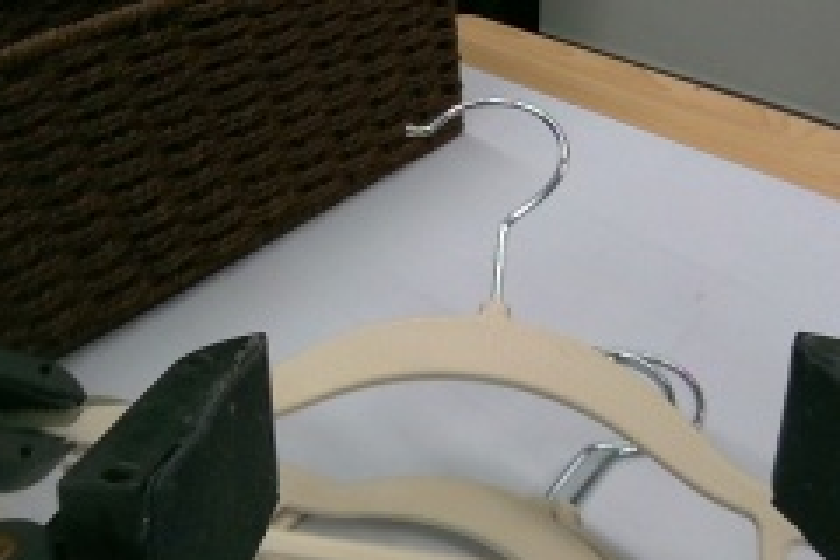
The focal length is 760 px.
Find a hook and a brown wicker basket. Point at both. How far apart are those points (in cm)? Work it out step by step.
Hook: at (421, 131), depth: about 39.2 cm
Brown wicker basket: at (36, 187), depth: about 28.7 cm
Offset in the image plane: about 14.9 cm
Depth offset = 39.2 - 28.7 = 10.5 cm
Distance = sqrt(offset in the image plane^2 + depth offset^2) = sqrt(14.9^2 + 10.5^2) = 18.2 cm
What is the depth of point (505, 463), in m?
0.269
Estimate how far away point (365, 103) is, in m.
0.373
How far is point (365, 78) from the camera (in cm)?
36.8
